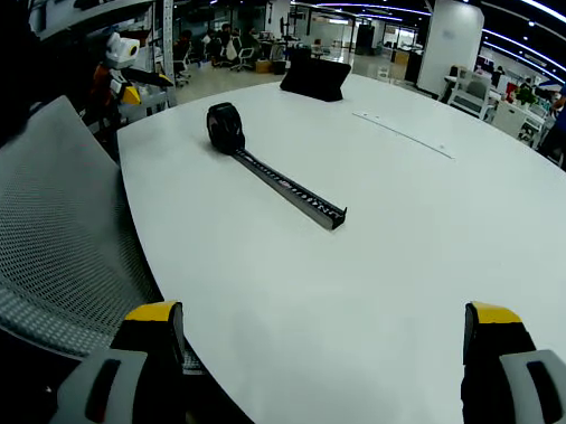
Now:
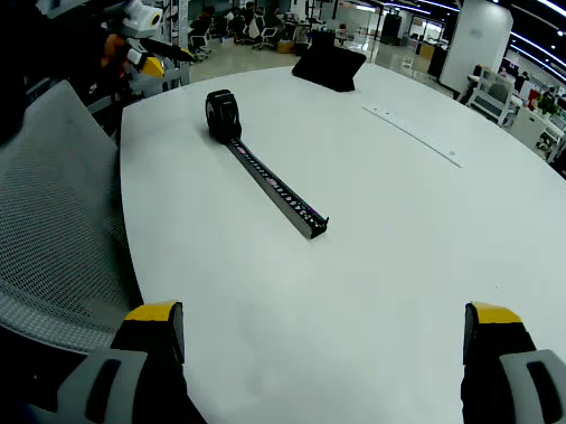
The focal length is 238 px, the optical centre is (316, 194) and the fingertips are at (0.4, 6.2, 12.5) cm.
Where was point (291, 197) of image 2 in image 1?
[306, 195]
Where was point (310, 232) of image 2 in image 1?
[331, 223]
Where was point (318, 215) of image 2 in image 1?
[335, 207]
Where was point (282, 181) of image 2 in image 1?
[294, 182]
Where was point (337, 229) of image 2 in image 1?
[353, 220]
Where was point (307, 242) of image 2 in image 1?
[328, 233]
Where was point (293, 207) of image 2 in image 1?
[310, 203]
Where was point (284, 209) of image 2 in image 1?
[301, 206]
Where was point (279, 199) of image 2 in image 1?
[294, 198]
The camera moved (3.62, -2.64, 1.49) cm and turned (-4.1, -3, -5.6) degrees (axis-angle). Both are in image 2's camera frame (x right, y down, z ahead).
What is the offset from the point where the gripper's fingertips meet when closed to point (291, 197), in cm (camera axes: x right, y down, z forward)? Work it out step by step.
In image 1: (306, 195)
Lens distortion: small
With the camera's turn undone = (306, 195) rotated by (4.1, 3, 5.6) degrees = (319, 178)
Shift in x = 319 − 291 = 28 px
Pixels from centre = 319 − 316 = 3 px
Depth = (focal length × move right − pixels from centre × move ahead) / shift = (238 × 3.62 − 3 × 1.49) / 28 = (861.56 − 4.47) / 28 = 857.09 / 28 = 30.6 cm
Right of the camera = (x − centre x) × depth / focal length = (291 − 316) × 30.6 / 238 = -3.2 cm
Down from the camera = (y − centre y) × depth / focal length = (197 − 194) × 30.6 / 238 = 0.4 cm
From the fingertips = (right, down, depth) − fingertips = (-3.2, 0.4, 30.6) − (0.4, 6.2, 12.5) = (-3.6, -5.8, 18.1) cm
Would the fingertips close on that exact spot? no
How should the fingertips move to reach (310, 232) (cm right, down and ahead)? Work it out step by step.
In image 1: (331, 223)
Lens distortion: small
With the camera's turn undone = (331, 223) rotated by (4.1, 3, 5.6) degrees = (341, 208)
Shift in x = 341 − 310 = 31 px
Pixels from centre = 341 − 316 = 25 px
Depth = (focal length × move right − pixels from centre × move ahead) / shift = (238 × 3.62 − 25 × 1.49) / 31 = (861.56 − 37.25) / 31 = 824.31 / 31 = 26.6 cm
Right of the camera = (x − centre x) × depth / focal length = (310 − 316) × 26.6 / 238 = -0.7 cm
Down from the camera = (y − centre y) × depth / focal length = (232 − 194) × 26.6 / 238 = 4.2 cm
From the fingertips = (right, down, depth) − fingertips = (-0.7, 4.2, 26.6) − (0.4, 6.2, 12.5) = (-1.1, -2.0, 14.1) cm
Would the fingertips close on that exact spot? no
